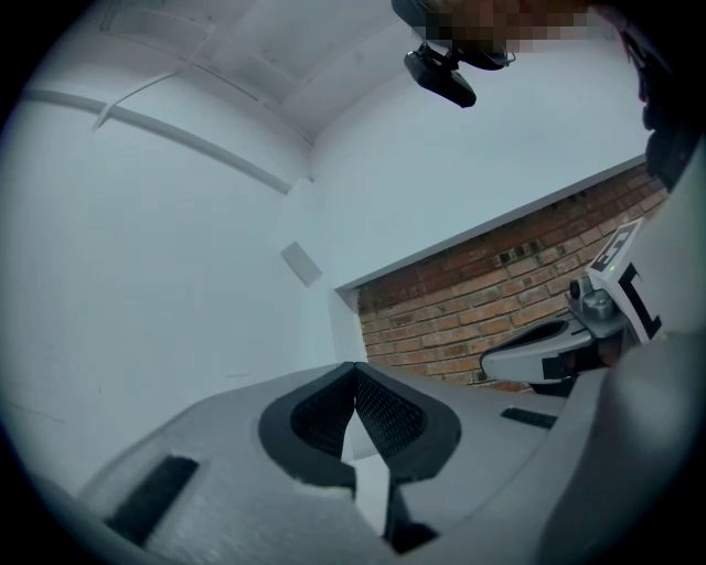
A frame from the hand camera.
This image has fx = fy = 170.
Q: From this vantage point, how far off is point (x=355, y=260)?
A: 77.3 cm from the camera.
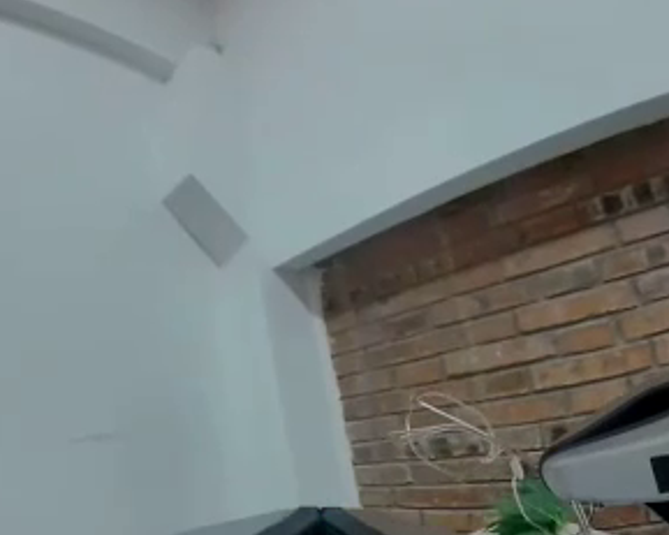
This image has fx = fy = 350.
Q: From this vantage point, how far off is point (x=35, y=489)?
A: 38.4 cm from the camera.
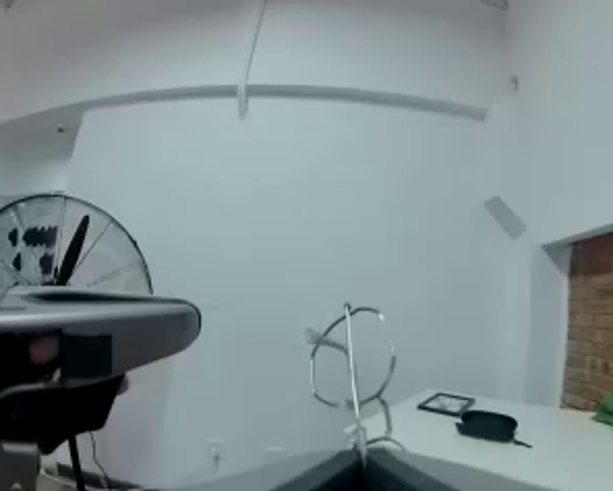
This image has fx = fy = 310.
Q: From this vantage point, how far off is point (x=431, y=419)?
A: 79.2 cm from the camera.
